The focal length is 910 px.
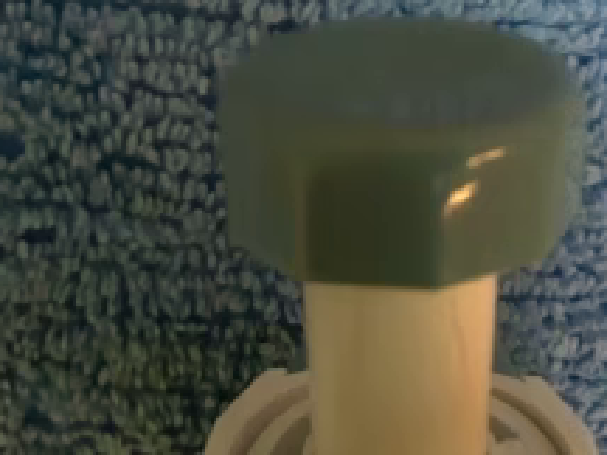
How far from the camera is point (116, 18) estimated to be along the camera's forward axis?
3.08 inches

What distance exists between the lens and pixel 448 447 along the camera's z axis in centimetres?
7.0

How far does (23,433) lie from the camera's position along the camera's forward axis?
3.85 inches

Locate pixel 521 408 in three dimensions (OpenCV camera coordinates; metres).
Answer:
(0.020, 0.016, 0.083)

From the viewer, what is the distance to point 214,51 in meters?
0.079

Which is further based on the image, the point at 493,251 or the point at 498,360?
the point at 498,360

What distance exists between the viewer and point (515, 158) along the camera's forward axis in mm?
62

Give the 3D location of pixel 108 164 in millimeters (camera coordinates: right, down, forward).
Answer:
(-18, -6, 84)

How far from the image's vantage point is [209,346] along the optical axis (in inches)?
3.64

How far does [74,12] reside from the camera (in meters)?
0.078

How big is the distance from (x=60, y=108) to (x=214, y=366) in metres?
0.030

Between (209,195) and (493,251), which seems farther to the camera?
(209,195)

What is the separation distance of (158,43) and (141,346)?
0.031m

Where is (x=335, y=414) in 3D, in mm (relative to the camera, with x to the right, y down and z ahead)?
(3, 14, 70)

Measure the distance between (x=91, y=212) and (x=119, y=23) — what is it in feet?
0.060

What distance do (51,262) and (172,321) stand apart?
1.3cm

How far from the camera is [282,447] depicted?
0.263 ft

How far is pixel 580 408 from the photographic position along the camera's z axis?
0.095 meters

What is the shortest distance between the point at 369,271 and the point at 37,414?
0.161ft
